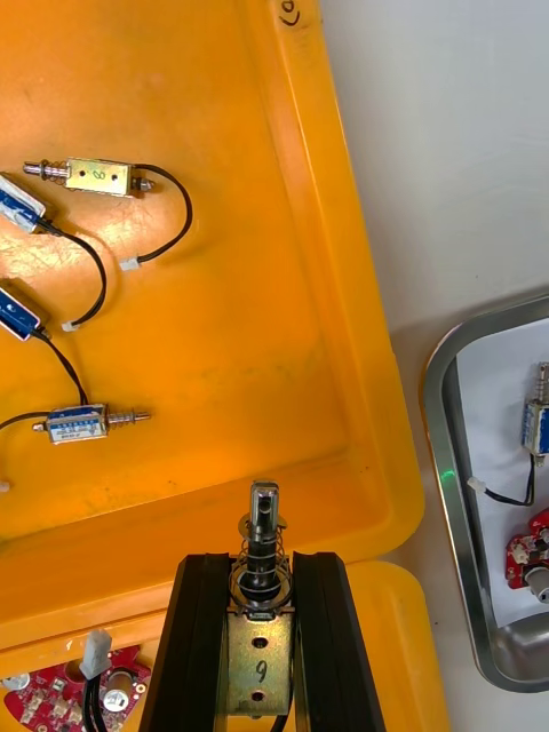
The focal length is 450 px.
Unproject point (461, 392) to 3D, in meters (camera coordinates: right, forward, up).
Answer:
(0.112, 0.255, -0.022)

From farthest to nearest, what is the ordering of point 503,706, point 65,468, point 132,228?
1. point 503,706
2. point 65,468
3. point 132,228

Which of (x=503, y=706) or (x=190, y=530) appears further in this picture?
(x=503, y=706)

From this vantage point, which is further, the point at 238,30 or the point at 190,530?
the point at 190,530

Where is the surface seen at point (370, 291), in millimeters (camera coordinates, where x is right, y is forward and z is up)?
(41, 173, 25)

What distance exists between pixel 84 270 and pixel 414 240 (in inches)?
6.80

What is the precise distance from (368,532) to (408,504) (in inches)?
0.88

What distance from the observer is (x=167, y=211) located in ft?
0.740

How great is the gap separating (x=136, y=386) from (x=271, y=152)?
14.2 cm

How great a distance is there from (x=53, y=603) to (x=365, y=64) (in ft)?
0.985

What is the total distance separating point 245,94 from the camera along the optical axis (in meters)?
0.212

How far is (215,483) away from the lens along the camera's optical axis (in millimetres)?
269

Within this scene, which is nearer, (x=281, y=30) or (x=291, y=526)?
(x=281, y=30)

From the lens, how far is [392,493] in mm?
198

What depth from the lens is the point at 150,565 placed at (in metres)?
0.223

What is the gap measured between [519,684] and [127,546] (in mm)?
264

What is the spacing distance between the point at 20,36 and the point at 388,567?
29.9cm

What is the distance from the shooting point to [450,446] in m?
0.243

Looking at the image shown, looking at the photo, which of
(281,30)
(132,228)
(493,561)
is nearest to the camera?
(281,30)

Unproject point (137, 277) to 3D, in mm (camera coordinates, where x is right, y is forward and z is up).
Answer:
(-66, 234, 40)

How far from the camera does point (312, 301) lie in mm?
240

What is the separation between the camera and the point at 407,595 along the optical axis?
214 mm

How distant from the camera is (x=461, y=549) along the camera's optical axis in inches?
10.26
